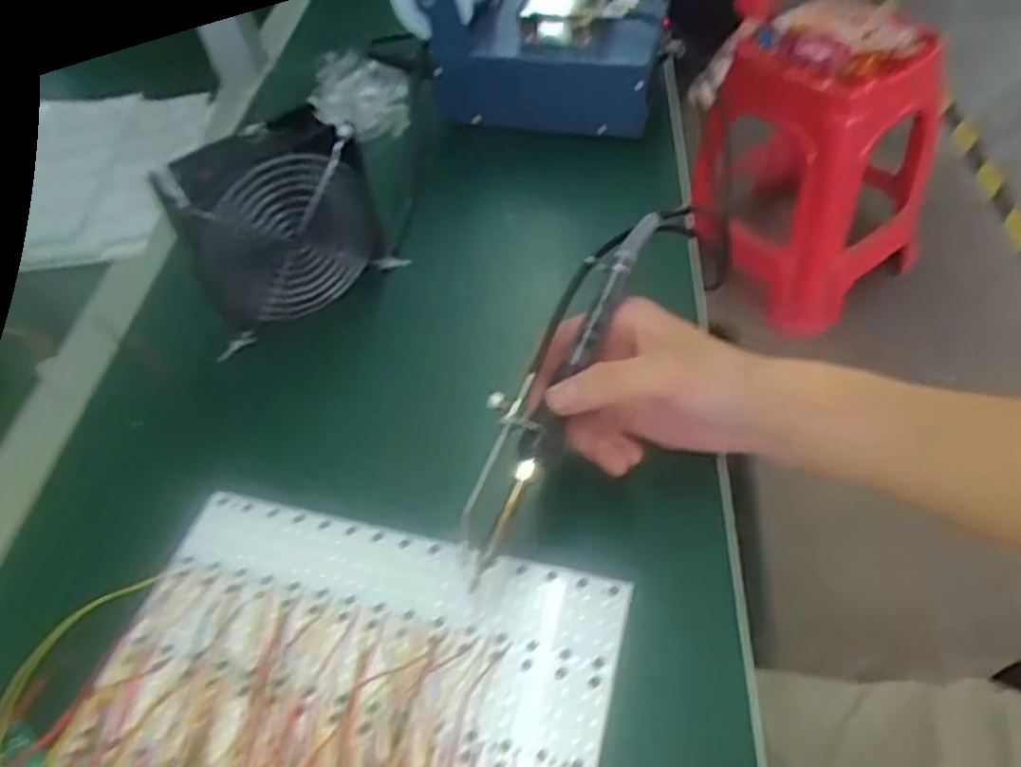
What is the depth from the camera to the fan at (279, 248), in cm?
48.4
